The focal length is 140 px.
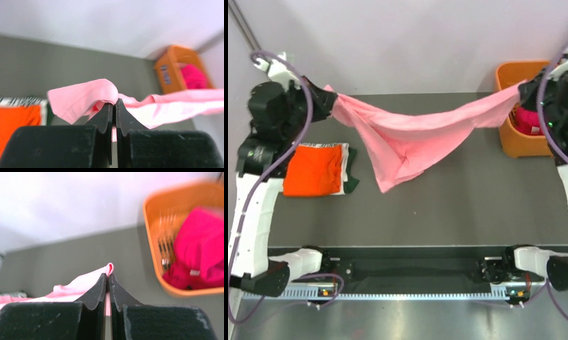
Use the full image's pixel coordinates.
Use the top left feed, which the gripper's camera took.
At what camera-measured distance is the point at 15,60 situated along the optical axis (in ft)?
1.769

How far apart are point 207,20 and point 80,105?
0.794 metres

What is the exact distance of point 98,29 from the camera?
61.3 cm

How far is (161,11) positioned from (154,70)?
39.1 centimetres

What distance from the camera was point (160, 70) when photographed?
817 mm

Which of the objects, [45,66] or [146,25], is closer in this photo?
[45,66]

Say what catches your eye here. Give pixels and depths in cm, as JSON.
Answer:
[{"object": "pink cloth", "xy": [84, 96], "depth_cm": 14.7}]

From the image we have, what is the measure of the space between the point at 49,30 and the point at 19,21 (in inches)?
4.19

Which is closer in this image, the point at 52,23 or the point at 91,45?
the point at 52,23

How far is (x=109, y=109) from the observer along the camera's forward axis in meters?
0.108

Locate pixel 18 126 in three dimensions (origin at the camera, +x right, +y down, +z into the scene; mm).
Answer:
(-295, 131, 420)

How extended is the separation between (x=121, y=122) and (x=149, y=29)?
675 mm

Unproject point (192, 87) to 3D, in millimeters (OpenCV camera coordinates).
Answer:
(429, 19, 737)

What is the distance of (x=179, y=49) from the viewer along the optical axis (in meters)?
0.840

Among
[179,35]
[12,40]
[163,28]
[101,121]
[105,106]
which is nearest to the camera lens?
[101,121]

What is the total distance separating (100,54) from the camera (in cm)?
75.0

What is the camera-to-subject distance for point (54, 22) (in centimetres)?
54.8

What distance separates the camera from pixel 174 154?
30 mm
